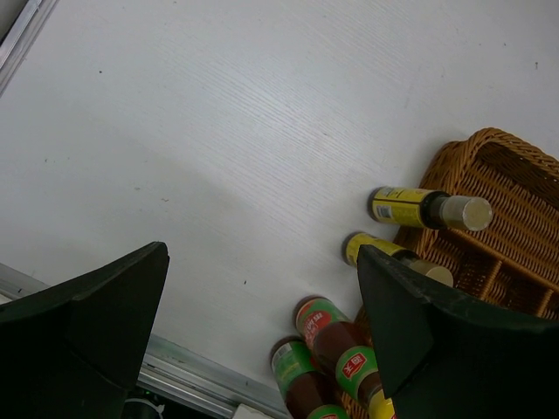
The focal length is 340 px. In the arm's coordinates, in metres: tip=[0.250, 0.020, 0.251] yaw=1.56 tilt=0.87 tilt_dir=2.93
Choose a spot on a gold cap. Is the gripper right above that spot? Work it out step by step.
Gold cap: at (463, 213)
Going straight down, the gripper lands at: (220, 219)
Offset right in the image ~ 0.179 m
Offset up in the image ~ 0.012 m
Image right, in the arm's axes = (cos(yaw), sin(yaw)) = (cos(1.56), sin(1.56)) = (0.011, 1.000)
Image up, in the arm's axes = (-sin(yaw), cos(yaw)) = (-1.000, 0.011)
Move = offset right * image right + offset up * image up = 0.179 * (0.011, 1.000) + 0.012 * (-1.000, 0.011) = (-0.010, 0.179) m
Goal = tip + move = (0.250, 0.020) + (-0.010, 0.179) = (0.240, 0.199) m
Length of the move = sqrt((-0.010)**2 + 0.179**2) = 0.179 m
Lined up (within 0.02 m)? 0.179 >= 0.02, so no
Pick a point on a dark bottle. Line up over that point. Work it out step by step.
Dark bottle: at (422, 209)
Going straight down, the gripper lands at: (220, 219)
Offset right in the image ~ 0.177 m
Offset up in the image ~ 0.014 m
Image right, in the arm's axes = (cos(yaw), sin(yaw)) = (cos(1.56), sin(1.56)) = (0.011, 1.000)
Image up, in the arm's axes = (-sin(yaw), cos(yaw)) = (-1.000, 0.011)
Move = offset right * image right + offset up * image up = 0.177 * (0.011, 1.000) + 0.014 * (-1.000, 0.011) = (-0.012, 0.177) m
Goal = tip + move = (0.250, 0.020) + (-0.012, 0.177) = (0.238, 0.197) m
Length of the move = sqrt((-0.012)**2 + 0.177**2) = 0.177 m
Lined up to begin with (within 0.02 m)? 0.177 >= 0.02, so no
